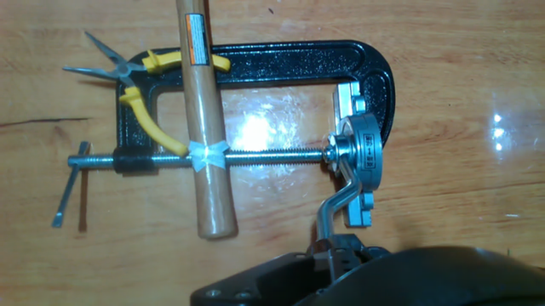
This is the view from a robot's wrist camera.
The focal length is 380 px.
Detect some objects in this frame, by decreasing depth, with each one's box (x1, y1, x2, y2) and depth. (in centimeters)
black C-clamp: [113, 41, 395, 173]; 42.0 cm
silver metal bar: [68, 148, 323, 169]; 40.5 cm
yellow-handled pliers: [63, 32, 188, 156]; 38.3 cm
wooden hammer handle: [176, 0, 238, 239]; 36.6 cm
silver metal bar: [52, 142, 89, 228]; 35.7 cm
round silver metal tool: [336, 114, 382, 190]; 34.0 cm

